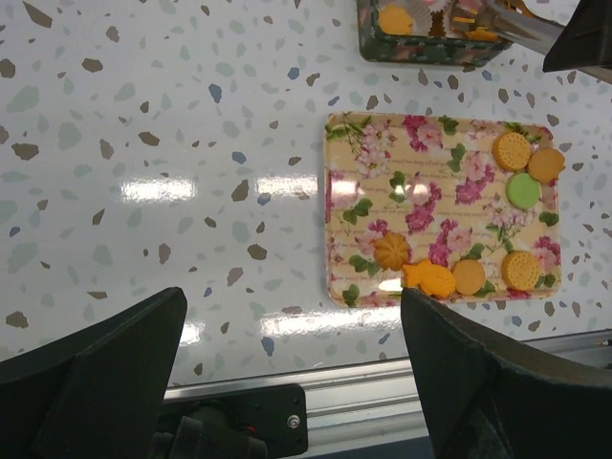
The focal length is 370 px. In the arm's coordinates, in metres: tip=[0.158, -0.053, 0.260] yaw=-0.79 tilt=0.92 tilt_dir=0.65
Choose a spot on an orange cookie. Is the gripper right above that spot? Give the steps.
Orange cookie: at (511, 147)
Spot straight below the gripper: (259, 270)
Error right in the picture ≈ 0.298 m
Error up in the picture ≈ 0.146 m
Picture right, in the arm's axes = (cos(yaw), sin(yaw)) = (cos(-0.79), sin(-0.79)) = (0.704, -0.710)
Picture up, in the arm's axes = (-sin(yaw), cos(yaw)) = (0.710, 0.704)
Move = error right · picture right + error up · picture up = 0.298 · (0.704, -0.710) + 0.146 · (0.710, 0.704) = (0.313, -0.109) m
New position = tip + move = (0.158, -0.053) + (0.313, -0.109) = (0.471, -0.162) m
Length of the move = √(0.313² + (-0.109)²) = 0.331 m
Lined up (within 0.02 m)? 0.331 ≥ 0.02, so no
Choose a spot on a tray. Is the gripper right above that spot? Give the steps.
Tray: at (422, 177)
Spot straight below the gripper: (259, 270)
Error right in the picture ≈ 0.185 m
Error up in the picture ≈ 0.107 m
Picture right, in the arm's axes = (cos(yaw), sin(yaw)) = (cos(-0.79), sin(-0.79)) = (0.704, -0.710)
Picture up, in the arm's axes = (-sin(yaw), cos(yaw)) = (0.710, 0.704)
Move = error right · picture right + error up · picture up = 0.185 · (0.704, -0.710) + 0.107 · (0.710, 0.704) = (0.206, -0.056) m
New position = tip + move = (0.158, -0.053) + (0.206, -0.056) = (0.364, -0.109) m
Length of the move = √(0.206² + (-0.056)²) = 0.213 m
Lined up (within 0.02 m)? 0.213 ≥ 0.02, so no
